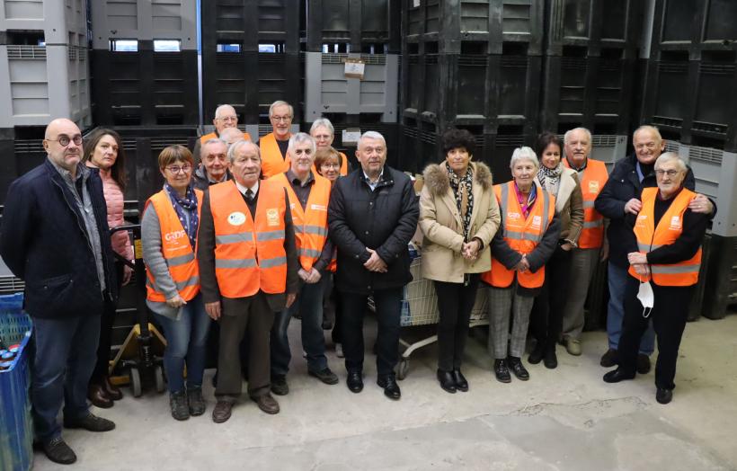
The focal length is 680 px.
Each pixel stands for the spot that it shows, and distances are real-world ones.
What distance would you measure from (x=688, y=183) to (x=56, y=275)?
4.45 m

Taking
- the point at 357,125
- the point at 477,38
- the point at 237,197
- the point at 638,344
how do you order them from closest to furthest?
the point at 237,197 → the point at 638,344 → the point at 477,38 → the point at 357,125

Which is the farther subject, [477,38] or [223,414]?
[477,38]

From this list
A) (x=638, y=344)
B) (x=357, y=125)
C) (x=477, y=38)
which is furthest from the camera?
(x=357, y=125)

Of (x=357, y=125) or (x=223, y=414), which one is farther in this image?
(x=357, y=125)

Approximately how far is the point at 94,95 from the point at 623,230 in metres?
5.22

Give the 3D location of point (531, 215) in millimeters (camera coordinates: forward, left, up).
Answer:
(5227, -1256, 156)

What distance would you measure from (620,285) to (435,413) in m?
1.98

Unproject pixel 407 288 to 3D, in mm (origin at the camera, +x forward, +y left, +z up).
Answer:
(5344, -308, -421)

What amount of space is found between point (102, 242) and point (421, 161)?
3.77 metres

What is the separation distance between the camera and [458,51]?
6.39 m

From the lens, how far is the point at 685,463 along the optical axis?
433 cm

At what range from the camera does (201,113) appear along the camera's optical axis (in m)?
7.35

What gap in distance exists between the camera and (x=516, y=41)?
255 inches

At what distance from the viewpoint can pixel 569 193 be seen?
543cm

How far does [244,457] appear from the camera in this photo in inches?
170

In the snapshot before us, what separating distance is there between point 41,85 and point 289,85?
2.54 metres

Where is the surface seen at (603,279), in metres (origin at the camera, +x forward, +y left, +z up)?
(6.39, -2.21, -0.41)

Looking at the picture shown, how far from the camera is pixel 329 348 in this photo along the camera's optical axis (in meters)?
6.07

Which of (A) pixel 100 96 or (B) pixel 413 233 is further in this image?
(A) pixel 100 96

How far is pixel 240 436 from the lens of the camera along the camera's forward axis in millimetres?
4570

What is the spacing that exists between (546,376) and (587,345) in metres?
0.84

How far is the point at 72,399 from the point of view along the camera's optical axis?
445 cm
